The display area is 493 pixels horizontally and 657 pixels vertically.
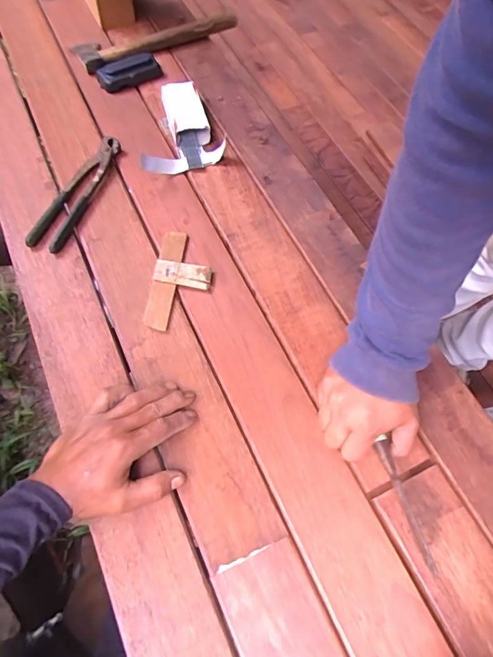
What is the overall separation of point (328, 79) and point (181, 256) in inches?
46.11

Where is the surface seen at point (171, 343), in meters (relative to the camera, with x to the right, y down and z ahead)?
(-0.093, 0.019, 0.523)

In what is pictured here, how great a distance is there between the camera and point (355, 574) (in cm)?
42.6

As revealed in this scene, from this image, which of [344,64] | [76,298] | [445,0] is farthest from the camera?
[445,0]

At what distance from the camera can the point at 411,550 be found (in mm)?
438

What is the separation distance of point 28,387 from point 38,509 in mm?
1325

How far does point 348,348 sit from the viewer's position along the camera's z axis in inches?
18.69

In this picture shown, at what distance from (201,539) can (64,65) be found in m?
0.777

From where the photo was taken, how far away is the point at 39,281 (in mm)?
545

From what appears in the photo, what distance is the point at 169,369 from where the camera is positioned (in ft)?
1.674

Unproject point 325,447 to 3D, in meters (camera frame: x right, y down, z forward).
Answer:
(0.089, 0.135, 0.480)

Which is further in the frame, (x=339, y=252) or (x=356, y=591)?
(x=339, y=252)

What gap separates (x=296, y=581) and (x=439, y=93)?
0.431 metres

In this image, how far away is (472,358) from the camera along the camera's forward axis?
84.2cm

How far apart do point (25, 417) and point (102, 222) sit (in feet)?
3.858

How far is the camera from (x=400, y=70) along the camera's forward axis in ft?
4.749

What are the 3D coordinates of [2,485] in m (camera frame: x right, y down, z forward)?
(-0.708, 0.455, 1.236)

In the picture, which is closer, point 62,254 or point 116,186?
point 62,254

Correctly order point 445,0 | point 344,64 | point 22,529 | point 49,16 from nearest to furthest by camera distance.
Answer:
1. point 22,529
2. point 49,16
3. point 344,64
4. point 445,0

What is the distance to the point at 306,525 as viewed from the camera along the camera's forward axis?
44.4 centimetres

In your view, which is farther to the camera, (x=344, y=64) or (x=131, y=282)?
(x=344, y=64)

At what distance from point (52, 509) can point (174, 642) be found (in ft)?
0.542

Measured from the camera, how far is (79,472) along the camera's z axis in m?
0.408
